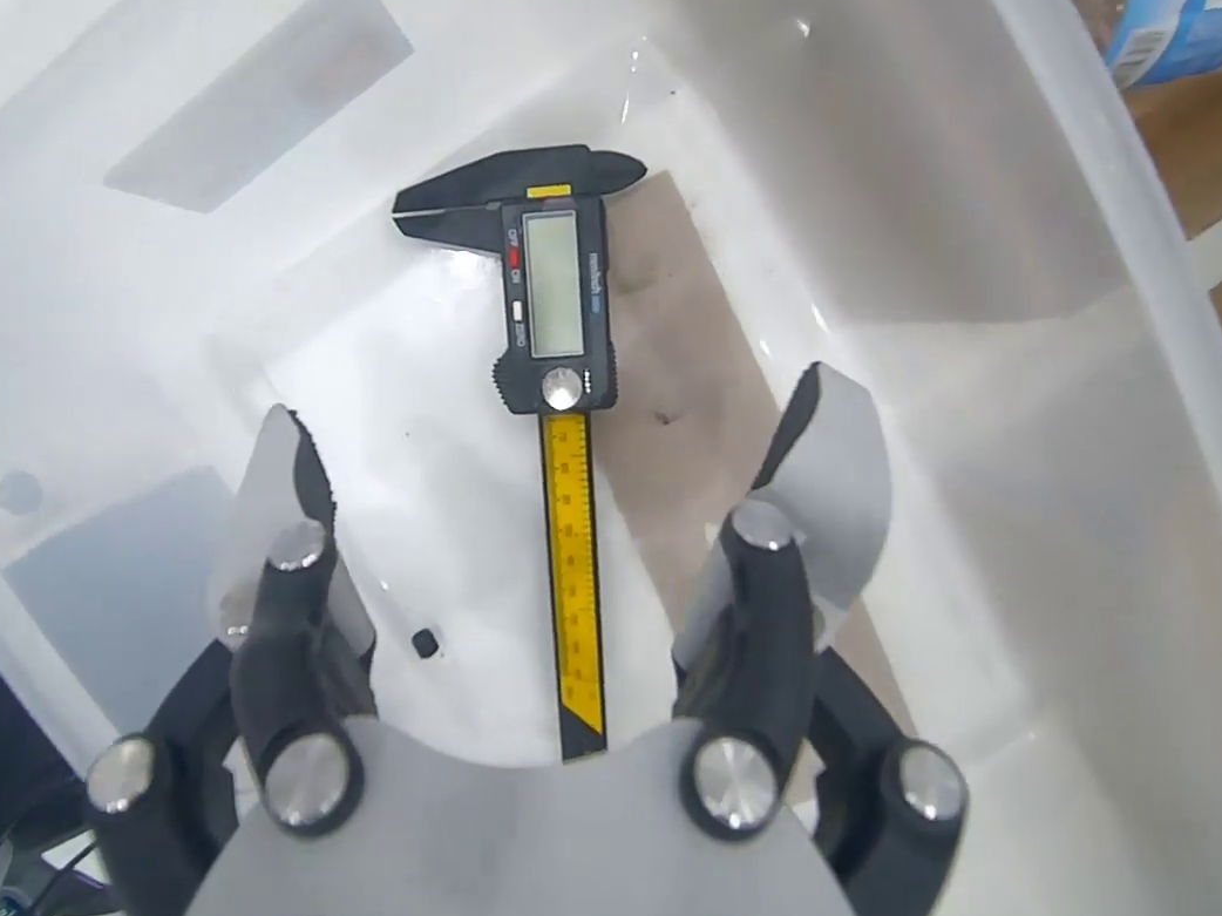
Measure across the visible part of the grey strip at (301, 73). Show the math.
Real size ≈ 5.9 cm
Endpoints: (148, 198), (384, 6)
Apparent size = √((384 − 148)² + (198 − 6)²) = 304 px
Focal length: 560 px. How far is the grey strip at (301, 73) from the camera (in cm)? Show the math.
Distance = focal length × real size ÷ apparent size = 560 × 5.9 ÷ 304 = 10.9 cm
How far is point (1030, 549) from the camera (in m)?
0.146
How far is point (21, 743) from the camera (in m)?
0.572
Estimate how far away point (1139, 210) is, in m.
0.073
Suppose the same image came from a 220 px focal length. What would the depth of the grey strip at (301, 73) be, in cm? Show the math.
Distance = focal length × real size ÷ apparent size = 220 × 5.9 ÷ 304 = 4.3 cm
